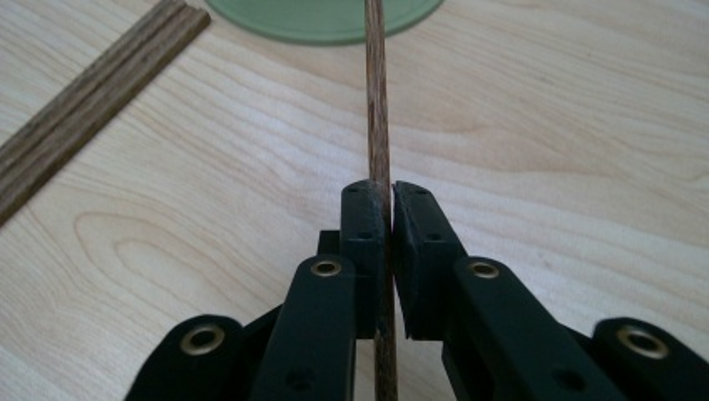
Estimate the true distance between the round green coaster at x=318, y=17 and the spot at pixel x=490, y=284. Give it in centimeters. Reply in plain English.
roughly 17.7 cm
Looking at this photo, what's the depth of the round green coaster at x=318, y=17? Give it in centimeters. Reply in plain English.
About 19.5 cm.
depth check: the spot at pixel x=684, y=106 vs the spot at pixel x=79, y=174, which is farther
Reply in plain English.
Looks like the spot at pixel x=684, y=106.
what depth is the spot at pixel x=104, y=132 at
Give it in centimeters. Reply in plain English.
16.4 cm.
